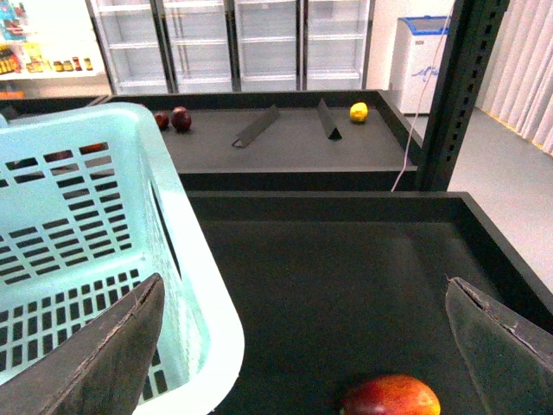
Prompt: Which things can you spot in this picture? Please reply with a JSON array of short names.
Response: ["pale slotted basket", "red and orange fruit", "yellow fruit", "dark red round fruits", "black bins", "black post", "gripper fingers", "white-framed shelving or windows"]

Prompt: So how far away from us is the point @ (95, 216) in this picture (centimetres)? Round it.
Response: Approximately 36 cm.

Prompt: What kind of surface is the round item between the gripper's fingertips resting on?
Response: It is resting on a plain black surface with a raised rim.

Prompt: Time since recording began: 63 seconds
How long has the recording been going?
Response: The recording has been going for 63 seconds.

Prompt: Depth ordering question: point (39, 142) in front of the black post @ (449, 96) relative to the camera? True or false?
Response: True.

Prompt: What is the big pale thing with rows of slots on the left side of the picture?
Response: A pale mint perforated basket

